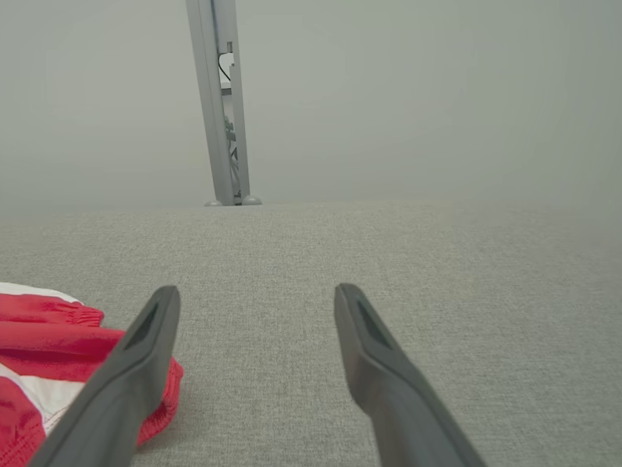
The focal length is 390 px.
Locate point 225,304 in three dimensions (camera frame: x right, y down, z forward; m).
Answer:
(-0.062, 0.050, 0.267)

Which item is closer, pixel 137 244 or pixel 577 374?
pixel 577 374

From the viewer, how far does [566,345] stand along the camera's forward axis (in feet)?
0.83

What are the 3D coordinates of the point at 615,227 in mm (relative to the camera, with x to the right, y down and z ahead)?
(574, -9, 809)

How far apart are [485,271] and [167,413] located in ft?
0.85

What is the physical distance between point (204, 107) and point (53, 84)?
0.836 ft

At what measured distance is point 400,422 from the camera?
2.75 inches

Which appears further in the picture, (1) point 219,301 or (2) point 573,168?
(2) point 573,168

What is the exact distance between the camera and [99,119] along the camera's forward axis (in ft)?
2.07

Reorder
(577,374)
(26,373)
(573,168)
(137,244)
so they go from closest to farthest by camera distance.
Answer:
1. (26,373)
2. (577,374)
3. (137,244)
4. (573,168)

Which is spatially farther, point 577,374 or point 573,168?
point 573,168

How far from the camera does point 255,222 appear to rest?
0.39 meters

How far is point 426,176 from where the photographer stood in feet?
2.43

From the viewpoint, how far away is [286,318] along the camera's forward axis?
10.19 inches

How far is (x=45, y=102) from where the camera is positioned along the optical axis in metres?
0.61

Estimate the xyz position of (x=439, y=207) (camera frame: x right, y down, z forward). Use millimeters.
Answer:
(134, -27, 436)

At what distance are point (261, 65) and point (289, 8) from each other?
8.9cm

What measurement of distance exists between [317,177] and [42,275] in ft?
1.69

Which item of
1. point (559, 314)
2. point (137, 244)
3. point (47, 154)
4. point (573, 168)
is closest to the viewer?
point (559, 314)

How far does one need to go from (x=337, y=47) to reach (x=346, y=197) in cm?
25.2

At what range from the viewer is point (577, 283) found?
31.5 centimetres

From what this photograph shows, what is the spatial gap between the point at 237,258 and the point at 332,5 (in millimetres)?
465

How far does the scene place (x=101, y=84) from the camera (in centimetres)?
60.7
